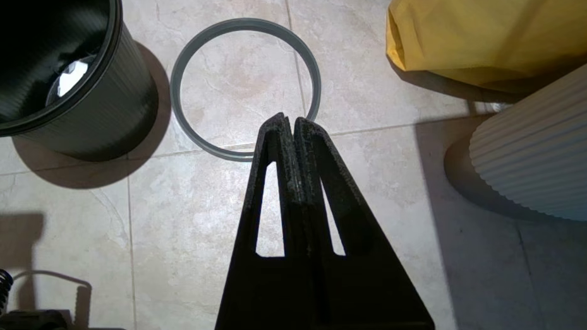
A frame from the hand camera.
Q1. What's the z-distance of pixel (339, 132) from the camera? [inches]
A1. Depth: 27.0 in.

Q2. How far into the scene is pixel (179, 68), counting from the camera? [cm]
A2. Roughly 68.2 cm from the viewpoint.

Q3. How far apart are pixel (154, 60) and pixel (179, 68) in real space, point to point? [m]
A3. My estimate is 0.051 m.

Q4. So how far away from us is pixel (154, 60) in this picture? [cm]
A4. About 68.8 cm.

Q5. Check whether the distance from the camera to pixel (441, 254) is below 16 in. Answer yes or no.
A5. no

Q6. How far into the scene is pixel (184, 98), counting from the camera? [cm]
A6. Somewhere near 67.8 cm.

